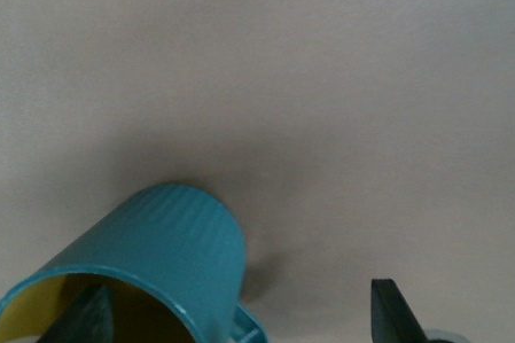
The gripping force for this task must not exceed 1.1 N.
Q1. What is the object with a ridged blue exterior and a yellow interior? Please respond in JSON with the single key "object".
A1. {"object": "cup"}

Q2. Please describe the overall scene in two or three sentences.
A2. The view shows a plain, greyish-brown surface that is mostly empty. A single container rests at the lower left, casting a soft shadow, and dark gripper fingers are visible along the bottom edge.

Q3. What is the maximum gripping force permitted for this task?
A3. The maximum permitted gripping force is 1.1 N.

Q4. how much to move the arm left or right and up or down so it lines up with the cup near (149, 281)
Answer in a sentence.
A4. 2.8 cm to the left and 1.4 cm up should do it.

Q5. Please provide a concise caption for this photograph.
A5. A ridged vessel lies on its side on a plain surface, viewed from a gripper-mounted camera.

Q6. From this vantage point, how far off is the cup near (149, 281)? Answer in a sentence.
A6. I'd estimate 13.9 cm.

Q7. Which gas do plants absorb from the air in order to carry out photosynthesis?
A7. Plants absorb carbon dioxide from the air for photosynthesis.

